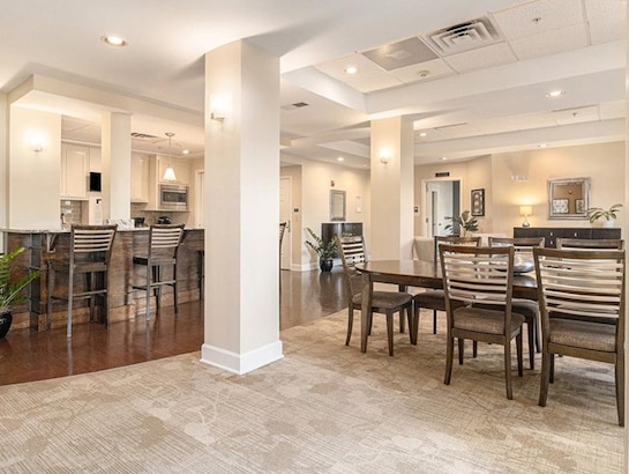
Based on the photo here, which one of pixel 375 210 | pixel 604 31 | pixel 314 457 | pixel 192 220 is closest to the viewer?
pixel 314 457

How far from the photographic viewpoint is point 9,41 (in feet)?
10.3

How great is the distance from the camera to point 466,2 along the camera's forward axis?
268 cm

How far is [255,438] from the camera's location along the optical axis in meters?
2.16

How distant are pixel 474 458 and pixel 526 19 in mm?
3315

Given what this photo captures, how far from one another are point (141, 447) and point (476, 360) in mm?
2557

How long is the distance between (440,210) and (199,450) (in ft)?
33.9

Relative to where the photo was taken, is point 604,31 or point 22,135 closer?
point 604,31

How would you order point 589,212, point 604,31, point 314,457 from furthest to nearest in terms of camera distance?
point 589,212
point 604,31
point 314,457

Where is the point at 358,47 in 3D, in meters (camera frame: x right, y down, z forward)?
(0.37, -1.58, 3.34)

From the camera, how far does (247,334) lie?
3.15 meters

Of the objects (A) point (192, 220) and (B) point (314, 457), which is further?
(A) point (192, 220)

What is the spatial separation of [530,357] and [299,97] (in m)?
3.40

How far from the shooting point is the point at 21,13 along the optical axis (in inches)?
106

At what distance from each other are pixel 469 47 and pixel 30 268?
506cm

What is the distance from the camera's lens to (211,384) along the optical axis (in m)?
2.87

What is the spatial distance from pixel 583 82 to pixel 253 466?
463 centimetres

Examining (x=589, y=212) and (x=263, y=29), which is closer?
(x=263, y=29)

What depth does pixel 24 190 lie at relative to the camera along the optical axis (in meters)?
4.64

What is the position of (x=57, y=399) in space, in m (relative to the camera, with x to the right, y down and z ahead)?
(-1.63, 1.02, 2.59)

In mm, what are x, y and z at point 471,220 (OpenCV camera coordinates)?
(3457, -381, 9027)

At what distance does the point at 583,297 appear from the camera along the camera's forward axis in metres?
2.36

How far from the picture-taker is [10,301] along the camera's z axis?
4.15 metres
